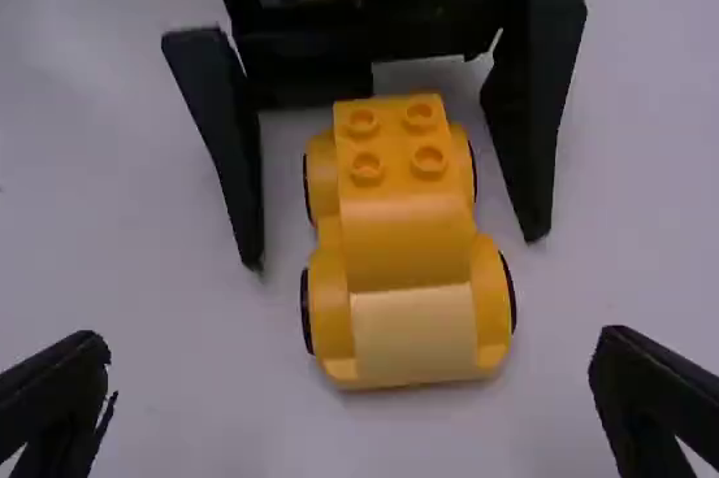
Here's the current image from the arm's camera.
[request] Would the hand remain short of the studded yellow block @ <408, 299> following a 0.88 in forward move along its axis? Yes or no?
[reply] Yes.
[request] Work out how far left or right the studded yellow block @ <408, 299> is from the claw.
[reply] About 1.4 cm right, I think.
